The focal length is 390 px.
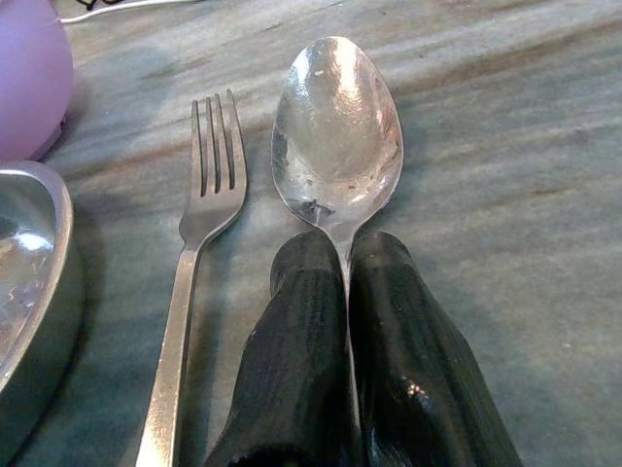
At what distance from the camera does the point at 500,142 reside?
11.8cm

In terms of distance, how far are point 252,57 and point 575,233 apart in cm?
16.8

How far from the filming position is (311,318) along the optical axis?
64 millimetres

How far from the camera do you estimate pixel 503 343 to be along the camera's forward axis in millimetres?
86

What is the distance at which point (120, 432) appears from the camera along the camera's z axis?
0.306ft

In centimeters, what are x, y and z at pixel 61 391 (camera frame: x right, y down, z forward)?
(-6.7, 4.5, 10.5)

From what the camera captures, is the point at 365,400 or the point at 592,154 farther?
the point at 592,154

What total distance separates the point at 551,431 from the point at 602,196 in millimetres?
61

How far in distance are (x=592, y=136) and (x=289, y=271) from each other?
0.318ft

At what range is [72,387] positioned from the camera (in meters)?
0.105

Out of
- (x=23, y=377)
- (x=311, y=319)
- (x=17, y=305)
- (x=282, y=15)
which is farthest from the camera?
(x=282, y=15)

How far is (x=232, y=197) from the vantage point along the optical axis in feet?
0.431

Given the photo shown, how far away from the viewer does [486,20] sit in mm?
157

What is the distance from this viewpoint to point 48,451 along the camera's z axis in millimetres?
96

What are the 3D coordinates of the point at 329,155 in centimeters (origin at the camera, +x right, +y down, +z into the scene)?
(0.7, -2.3, 12.8)

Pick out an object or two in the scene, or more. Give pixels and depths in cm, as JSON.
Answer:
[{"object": "spoon", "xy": [337, 136], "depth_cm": 12.8}]

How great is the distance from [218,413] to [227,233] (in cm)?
5.6

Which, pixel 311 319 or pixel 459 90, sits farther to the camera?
pixel 459 90
